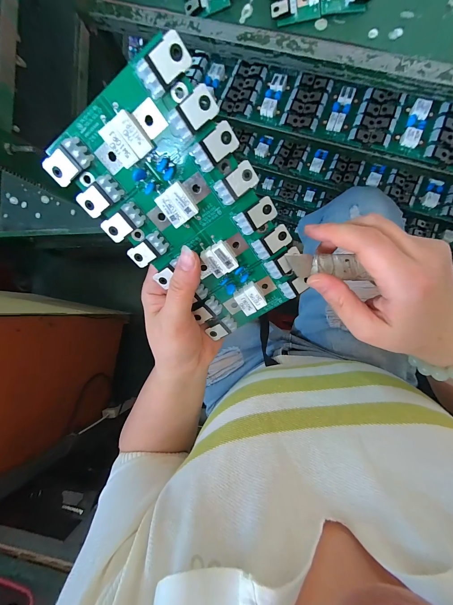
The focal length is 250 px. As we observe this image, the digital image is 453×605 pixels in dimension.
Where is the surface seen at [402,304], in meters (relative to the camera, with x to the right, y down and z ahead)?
(0.116, 0.001, 0.167)

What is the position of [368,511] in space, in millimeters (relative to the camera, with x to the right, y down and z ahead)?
(92, 135, 164)

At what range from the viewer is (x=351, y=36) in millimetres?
273

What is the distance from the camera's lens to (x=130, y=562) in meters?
0.16

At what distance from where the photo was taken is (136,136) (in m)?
0.14

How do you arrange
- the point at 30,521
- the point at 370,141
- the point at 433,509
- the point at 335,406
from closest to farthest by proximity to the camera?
the point at 433,509 < the point at 335,406 < the point at 370,141 < the point at 30,521

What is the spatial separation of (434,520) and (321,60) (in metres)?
0.41

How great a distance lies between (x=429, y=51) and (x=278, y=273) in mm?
292

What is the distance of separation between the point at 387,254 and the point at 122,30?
0.43 meters

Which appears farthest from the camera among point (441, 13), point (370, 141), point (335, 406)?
point (370, 141)

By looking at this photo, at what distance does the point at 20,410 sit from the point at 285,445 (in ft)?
2.26

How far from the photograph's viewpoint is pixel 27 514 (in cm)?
58.6

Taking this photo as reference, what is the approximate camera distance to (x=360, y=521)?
0.16 meters

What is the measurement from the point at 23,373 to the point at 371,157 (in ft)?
2.75

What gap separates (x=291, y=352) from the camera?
18.42 inches

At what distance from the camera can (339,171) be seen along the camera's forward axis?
0.48 meters

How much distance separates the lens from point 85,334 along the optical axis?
31.62 inches

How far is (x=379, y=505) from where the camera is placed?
163mm

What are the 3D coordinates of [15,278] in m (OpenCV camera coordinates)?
(-0.992, -0.110, 1.191)

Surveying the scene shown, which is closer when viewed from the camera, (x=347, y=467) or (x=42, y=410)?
(x=347, y=467)

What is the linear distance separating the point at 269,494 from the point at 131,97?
267mm

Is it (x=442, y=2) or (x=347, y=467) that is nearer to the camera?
(x=347, y=467)

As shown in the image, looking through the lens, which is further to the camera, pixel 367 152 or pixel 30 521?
pixel 30 521
